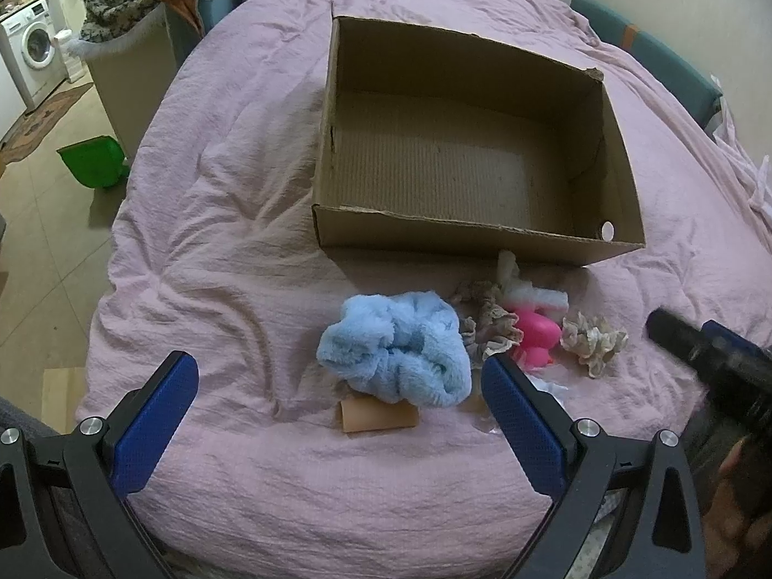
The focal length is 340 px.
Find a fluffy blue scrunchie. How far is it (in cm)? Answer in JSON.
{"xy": [397, 357], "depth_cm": 19.7}
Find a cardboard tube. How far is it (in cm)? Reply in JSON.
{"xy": [380, 417], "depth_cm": 20.1}
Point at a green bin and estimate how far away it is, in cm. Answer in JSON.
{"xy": [93, 164], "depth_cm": 88.4}
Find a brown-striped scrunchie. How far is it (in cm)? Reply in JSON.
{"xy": [490, 323], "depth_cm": 22.4}
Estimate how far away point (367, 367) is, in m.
0.192
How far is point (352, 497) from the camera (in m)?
0.164
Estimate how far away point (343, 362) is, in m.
0.194
